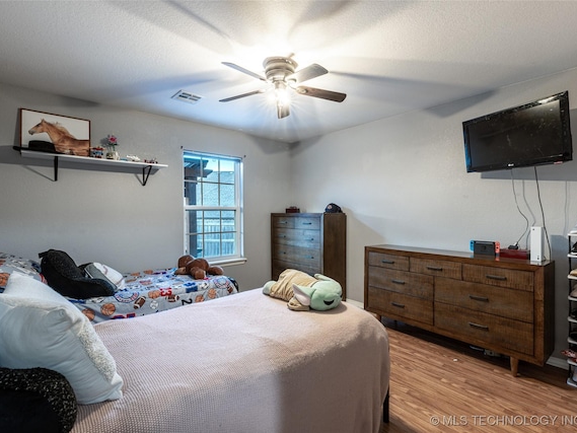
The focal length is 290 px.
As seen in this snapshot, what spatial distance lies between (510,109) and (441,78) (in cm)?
61

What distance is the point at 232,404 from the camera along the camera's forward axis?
112 cm

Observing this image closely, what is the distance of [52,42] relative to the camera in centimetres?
200

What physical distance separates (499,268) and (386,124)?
209 cm

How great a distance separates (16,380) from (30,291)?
0.64 metres

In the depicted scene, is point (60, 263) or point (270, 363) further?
point (60, 263)

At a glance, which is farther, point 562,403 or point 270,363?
point 562,403

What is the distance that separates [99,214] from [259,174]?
217 centimetres

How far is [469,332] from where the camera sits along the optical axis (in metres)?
2.54

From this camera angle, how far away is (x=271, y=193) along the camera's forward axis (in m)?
4.68

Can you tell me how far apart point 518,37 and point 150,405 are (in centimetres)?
285

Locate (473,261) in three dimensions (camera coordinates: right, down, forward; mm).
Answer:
(1589, 384, 2493)

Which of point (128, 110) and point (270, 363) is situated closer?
point (270, 363)

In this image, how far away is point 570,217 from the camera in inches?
95.3

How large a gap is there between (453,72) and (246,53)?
1689mm

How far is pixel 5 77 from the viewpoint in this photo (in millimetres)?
2556

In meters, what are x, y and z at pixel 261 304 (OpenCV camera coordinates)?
(-0.18, 0.60, 1.98)

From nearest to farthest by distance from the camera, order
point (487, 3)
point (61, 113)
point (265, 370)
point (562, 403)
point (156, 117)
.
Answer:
point (265, 370)
point (487, 3)
point (562, 403)
point (61, 113)
point (156, 117)

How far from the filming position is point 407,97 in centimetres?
297

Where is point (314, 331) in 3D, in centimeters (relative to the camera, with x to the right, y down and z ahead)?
(14, 61, 155)

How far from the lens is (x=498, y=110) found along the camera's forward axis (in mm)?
2744

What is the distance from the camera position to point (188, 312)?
185 centimetres

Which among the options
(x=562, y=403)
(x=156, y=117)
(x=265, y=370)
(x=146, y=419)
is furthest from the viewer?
(x=156, y=117)
